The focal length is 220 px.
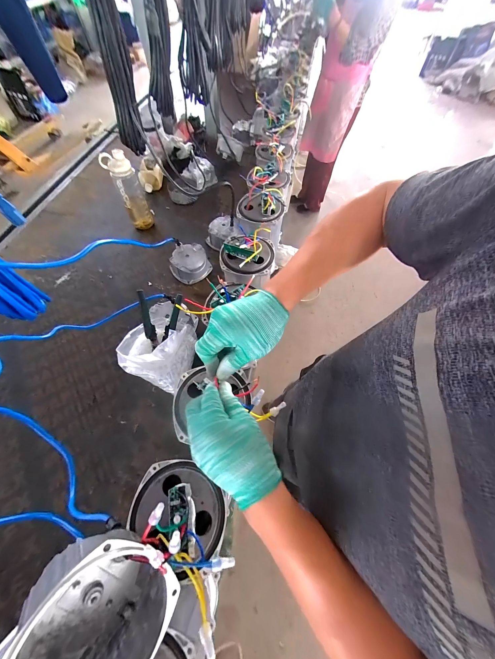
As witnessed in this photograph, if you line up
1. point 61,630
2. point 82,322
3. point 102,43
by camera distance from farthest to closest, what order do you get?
1. point 82,322
2. point 102,43
3. point 61,630

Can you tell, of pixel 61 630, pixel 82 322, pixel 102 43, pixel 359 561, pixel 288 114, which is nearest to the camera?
pixel 359 561

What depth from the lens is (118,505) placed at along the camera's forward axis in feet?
1.64

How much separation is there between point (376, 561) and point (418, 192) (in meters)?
0.39

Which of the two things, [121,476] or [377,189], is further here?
[121,476]

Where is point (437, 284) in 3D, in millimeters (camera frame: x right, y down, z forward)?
(189, -44, 224)

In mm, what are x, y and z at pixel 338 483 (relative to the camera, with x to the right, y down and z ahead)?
(100, 171, 248)

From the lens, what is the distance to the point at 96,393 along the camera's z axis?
2.030 feet

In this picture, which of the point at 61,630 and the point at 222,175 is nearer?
the point at 61,630

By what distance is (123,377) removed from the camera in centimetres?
63.9

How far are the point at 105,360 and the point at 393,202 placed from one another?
0.76 metres

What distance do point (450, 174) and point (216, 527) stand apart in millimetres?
517

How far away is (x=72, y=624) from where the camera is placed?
238 mm

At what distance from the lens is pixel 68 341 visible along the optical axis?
2.226 feet

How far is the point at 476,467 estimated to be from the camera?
0.14 meters

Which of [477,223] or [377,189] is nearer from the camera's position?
[477,223]

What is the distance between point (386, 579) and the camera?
179 mm

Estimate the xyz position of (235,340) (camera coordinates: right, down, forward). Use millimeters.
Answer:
(-17, 15, 275)

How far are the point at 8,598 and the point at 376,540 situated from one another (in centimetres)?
71.9

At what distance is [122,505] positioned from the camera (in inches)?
19.68

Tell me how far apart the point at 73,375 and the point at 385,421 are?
2.521 feet

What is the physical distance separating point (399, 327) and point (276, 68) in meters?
1.84

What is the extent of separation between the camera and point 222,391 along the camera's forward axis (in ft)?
0.99
